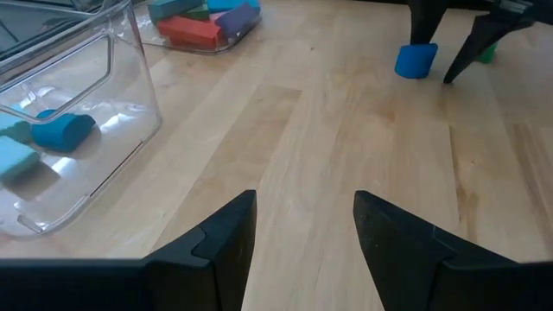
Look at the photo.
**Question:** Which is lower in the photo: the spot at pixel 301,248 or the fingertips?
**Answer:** The spot at pixel 301,248

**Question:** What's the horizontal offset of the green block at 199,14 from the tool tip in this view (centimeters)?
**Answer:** 11.6 cm left

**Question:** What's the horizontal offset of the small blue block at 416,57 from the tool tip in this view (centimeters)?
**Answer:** 13.0 cm right

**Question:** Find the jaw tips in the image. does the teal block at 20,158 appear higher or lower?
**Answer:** Higher

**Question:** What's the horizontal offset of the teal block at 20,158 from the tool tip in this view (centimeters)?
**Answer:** 20.7 cm left

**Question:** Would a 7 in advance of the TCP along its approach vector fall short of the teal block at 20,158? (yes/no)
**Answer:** No

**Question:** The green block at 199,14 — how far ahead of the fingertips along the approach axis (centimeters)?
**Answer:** Around 31.2 cm

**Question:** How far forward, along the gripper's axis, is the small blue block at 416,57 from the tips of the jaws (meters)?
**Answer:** Around 0.207 m

